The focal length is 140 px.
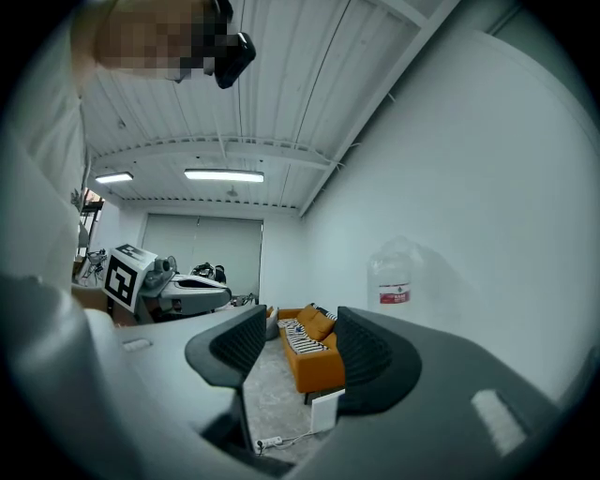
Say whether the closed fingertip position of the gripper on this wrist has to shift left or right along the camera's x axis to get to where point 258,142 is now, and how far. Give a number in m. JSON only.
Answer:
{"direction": "left", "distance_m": 0.552}

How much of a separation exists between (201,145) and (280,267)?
8.763ft

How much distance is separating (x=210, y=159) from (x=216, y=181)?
2.010ft

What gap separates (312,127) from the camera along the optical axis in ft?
4.551

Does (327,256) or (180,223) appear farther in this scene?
(180,223)

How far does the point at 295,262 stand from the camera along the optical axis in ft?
10.590

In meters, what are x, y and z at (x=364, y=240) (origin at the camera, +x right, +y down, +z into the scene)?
(0.598, 0.029, 1.297)

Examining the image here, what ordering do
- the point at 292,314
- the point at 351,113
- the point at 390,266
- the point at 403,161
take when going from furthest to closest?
the point at 292,314 → the point at 351,113 → the point at 403,161 → the point at 390,266

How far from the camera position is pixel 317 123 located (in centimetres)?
132.3

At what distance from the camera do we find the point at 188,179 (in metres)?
2.141

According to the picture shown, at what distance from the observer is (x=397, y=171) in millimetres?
894

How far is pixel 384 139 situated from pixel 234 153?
1.662 meters

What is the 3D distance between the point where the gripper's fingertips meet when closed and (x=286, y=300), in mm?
3165

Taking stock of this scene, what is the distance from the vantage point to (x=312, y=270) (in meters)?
2.721

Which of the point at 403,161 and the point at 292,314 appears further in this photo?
the point at 292,314

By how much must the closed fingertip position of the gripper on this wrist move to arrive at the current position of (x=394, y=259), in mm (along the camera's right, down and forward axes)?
(495, 62, 563)

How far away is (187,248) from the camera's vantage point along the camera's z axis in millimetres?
2906

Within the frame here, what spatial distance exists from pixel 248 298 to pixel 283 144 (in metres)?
2.981

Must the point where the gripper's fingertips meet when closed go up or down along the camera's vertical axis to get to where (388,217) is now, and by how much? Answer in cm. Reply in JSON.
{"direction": "up", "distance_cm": 21.4}

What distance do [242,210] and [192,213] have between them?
1.293 metres

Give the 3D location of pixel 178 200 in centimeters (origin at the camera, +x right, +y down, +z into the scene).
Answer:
(-309.3, -93.7, 282.6)

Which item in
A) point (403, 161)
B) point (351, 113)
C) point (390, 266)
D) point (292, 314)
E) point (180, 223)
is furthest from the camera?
point (180, 223)

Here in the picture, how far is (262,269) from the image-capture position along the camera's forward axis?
119.94 inches

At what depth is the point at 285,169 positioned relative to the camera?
2.127 metres

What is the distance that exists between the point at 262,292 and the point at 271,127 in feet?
9.706

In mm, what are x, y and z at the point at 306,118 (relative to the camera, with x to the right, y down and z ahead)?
(44, -1289, 1269)

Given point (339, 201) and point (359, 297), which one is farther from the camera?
point (339, 201)
